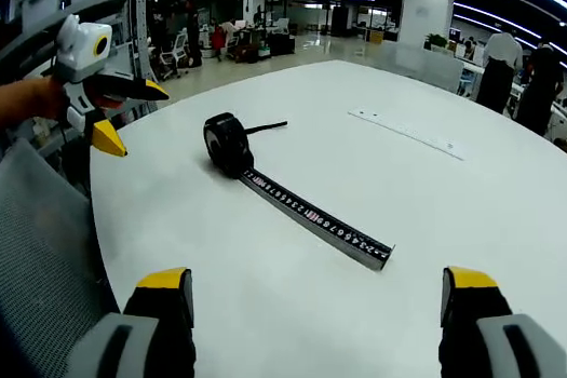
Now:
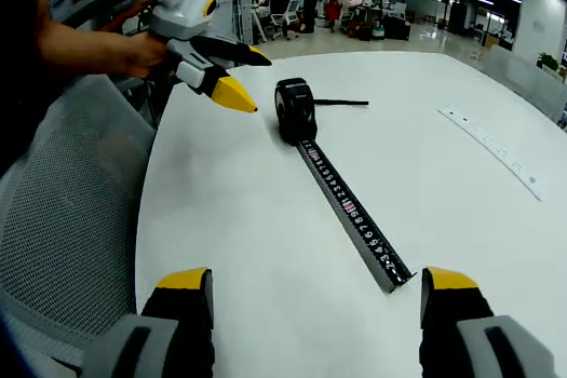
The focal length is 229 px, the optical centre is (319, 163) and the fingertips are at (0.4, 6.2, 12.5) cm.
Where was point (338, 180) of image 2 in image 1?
[293, 197]
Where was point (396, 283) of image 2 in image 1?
[383, 260]
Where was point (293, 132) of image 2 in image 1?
[232, 166]
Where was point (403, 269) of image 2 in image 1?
[382, 247]
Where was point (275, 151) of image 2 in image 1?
[221, 188]
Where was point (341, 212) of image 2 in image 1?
[308, 222]
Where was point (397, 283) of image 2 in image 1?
[383, 259]
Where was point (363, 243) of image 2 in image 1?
[339, 240]
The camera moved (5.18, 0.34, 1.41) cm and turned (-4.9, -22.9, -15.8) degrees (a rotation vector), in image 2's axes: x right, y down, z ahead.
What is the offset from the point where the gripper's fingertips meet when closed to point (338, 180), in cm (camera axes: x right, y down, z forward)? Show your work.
In image 1: (293, 197)
Lens distortion: small
Without the rotation = (293, 197) rotated by (4.9, 22.9, 15.8) degrees = (379, 182)
Shift in x = 379 - 338 = 41 px
Pixels from centre = 379 - 319 = 60 px
Depth = (focal length * move right - pixels from centre * move ahead) / shift = (229 * 5.18 - 60 * 1.41) / 41 = (1186.22 - 84.6) / 41 = 1101.62 / 41 = 26.9 cm
Right of the camera = (x - centre x) * depth / focal length = (338 - 319) * 26.9 / 229 = 2.2 cm
Down from the camera = (y - centre y) * depth / focal length = (180 - 163) * 26.9 / 229 = 2.0 cm
Offset = (right, down, depth) - fingertips = (2.2, 2.0, 26.9) - (0.4, 6.2, 12.5) = (1.8, -4.2, 14.4) cm
Would closing now pinch that exact spot? no
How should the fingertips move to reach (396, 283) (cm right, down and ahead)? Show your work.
In image 1: (383, 260)
Lens distortion: too large to triangulate
Depth by eye ≈ 17.5 cm
Right of the camera ≈ 6.8 cm
Down from the camera ≈ 10.6 cm
Offset = (right, down, depth) - fingertips = (6.8, 10.6, 17.5) - (0.4, 6.2, 12.5) = (6.4, 4.4, 5.0) cm
Would closing now pinch that exact spot? no
